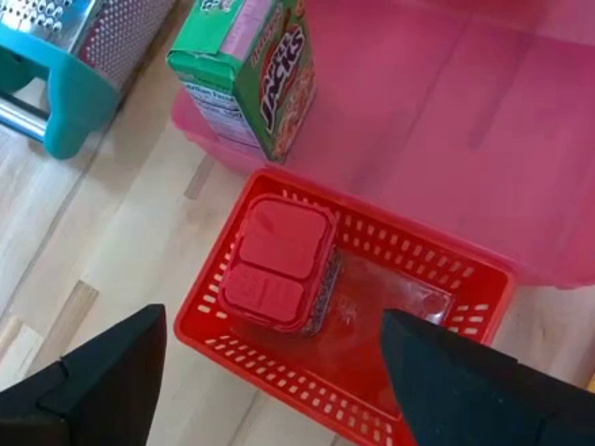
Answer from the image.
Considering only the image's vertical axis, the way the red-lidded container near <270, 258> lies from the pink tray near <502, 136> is down.
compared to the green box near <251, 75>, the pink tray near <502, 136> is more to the right in this shot.
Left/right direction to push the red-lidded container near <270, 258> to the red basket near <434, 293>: right.
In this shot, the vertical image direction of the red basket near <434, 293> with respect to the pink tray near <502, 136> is down.
